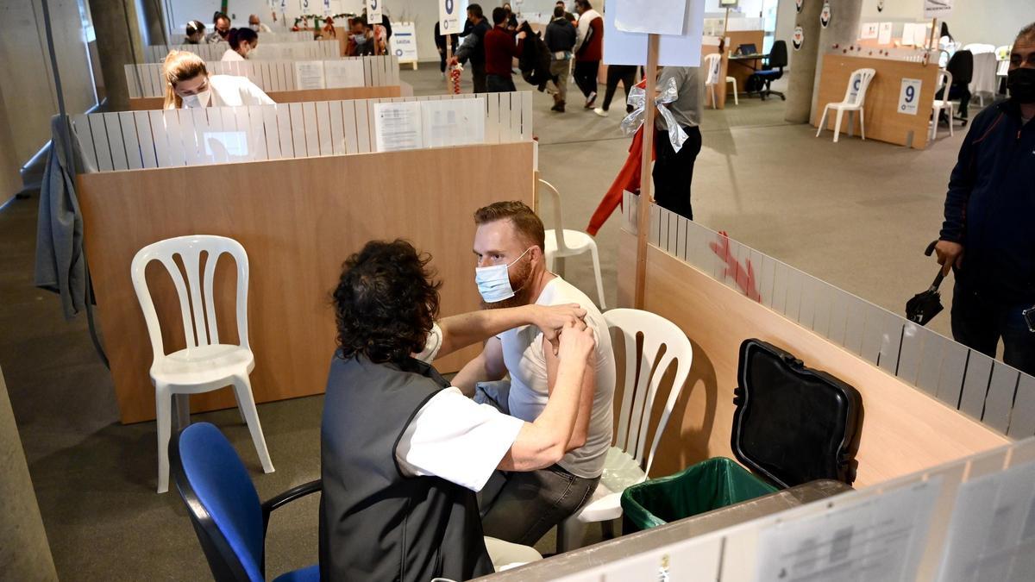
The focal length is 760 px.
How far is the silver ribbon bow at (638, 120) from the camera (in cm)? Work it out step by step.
Edge pixels: (674, 77), (674, 151)
True size ≈ 27.7 cm
Size in pixels = 151 - 77 = 74 px
Depth = focal length · true size / size in pixels = 760 · 27.7 / 74 = 284.5 cm
